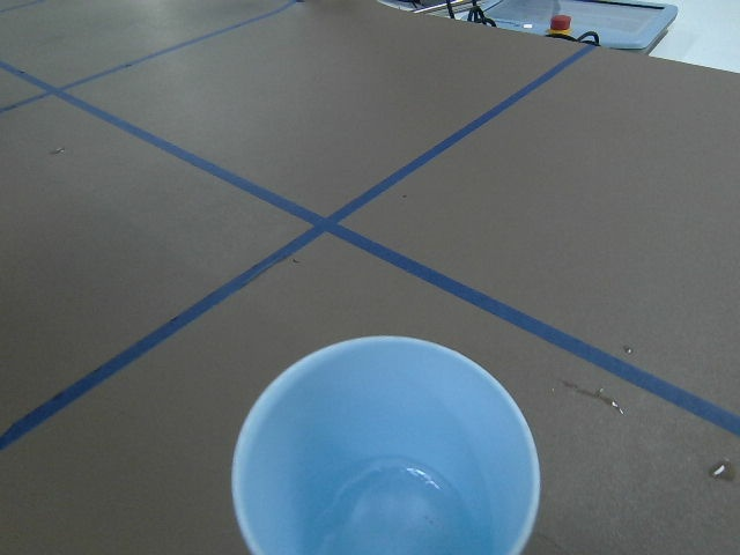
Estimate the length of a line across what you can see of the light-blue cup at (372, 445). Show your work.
Actual size ≈ 8.6 cm
Edges: (236, 445), (534, 445)
Size in the image = 534 - 236 = 298 px
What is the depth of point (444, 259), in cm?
31.8
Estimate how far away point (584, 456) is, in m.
0.219
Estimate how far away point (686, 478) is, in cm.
21.0
